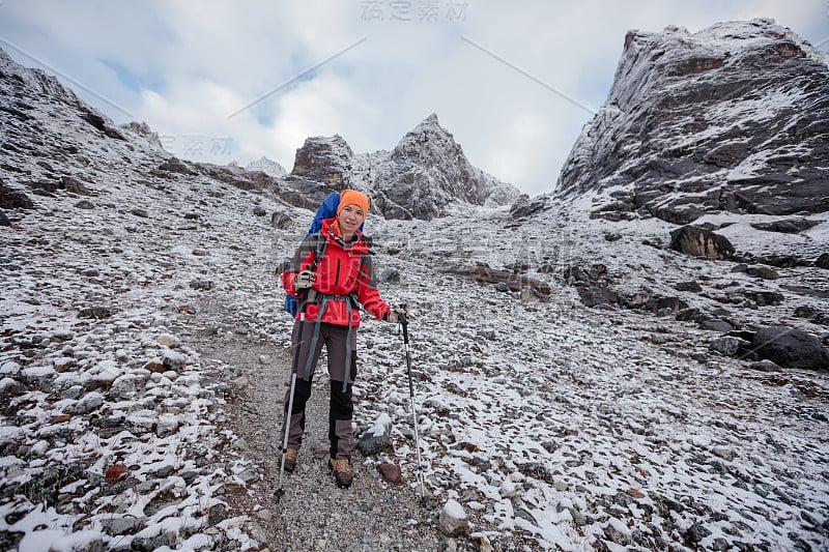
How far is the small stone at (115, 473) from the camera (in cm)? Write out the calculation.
Opposite edges: (104, 473), (129, 473)
Real span ≈ 26.1 cm
Span in the image = 129 − 104 = 25 px
Focal length ≈ 320 px
Depth = focal length × real span / span in the image = 320 × 26.1 / 25 = 334.1 cm
